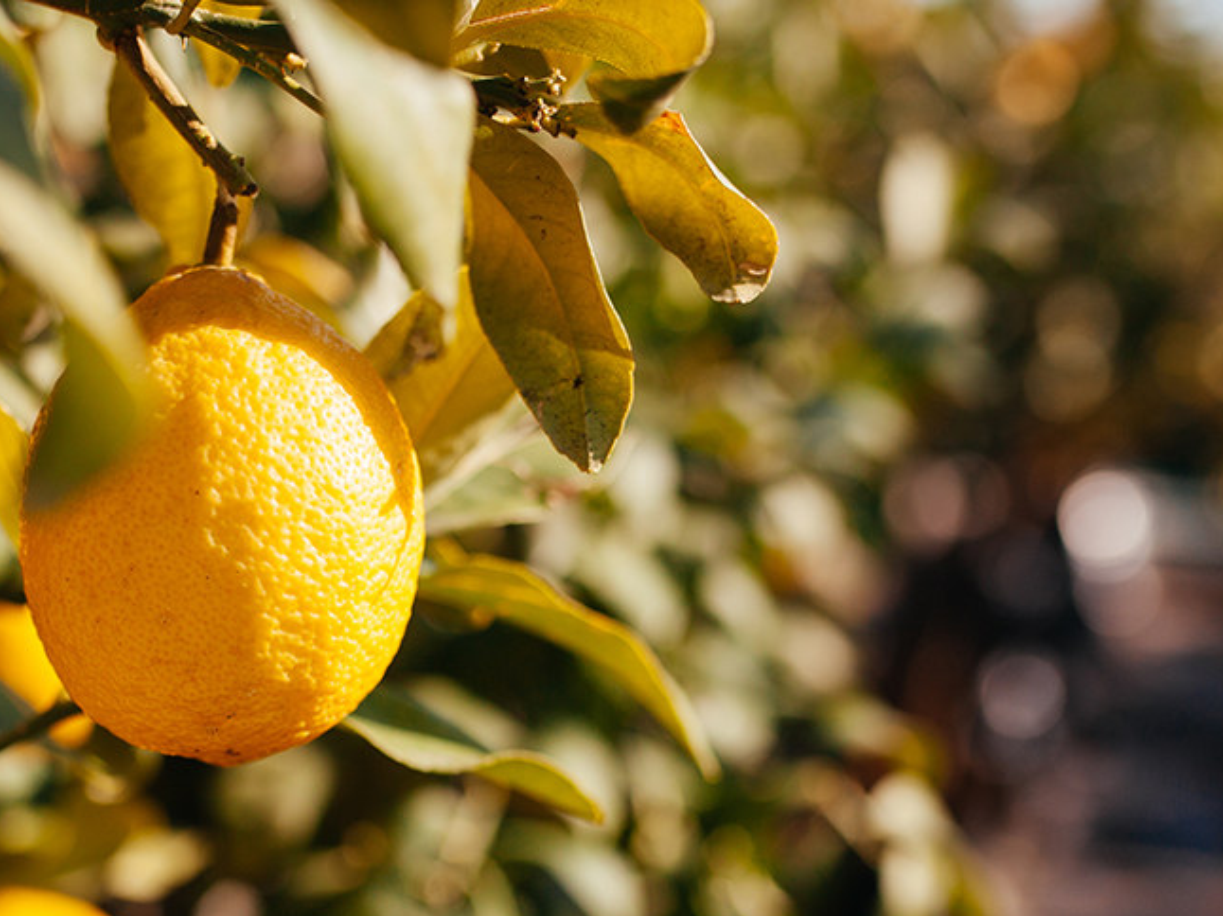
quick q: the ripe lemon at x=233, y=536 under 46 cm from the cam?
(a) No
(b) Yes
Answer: b
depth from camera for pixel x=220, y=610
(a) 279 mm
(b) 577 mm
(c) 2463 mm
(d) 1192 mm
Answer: a
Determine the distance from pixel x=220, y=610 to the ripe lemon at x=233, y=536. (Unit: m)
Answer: 0.013 m
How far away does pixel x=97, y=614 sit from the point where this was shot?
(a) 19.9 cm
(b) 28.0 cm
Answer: b
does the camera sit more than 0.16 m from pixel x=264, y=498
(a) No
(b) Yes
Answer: b
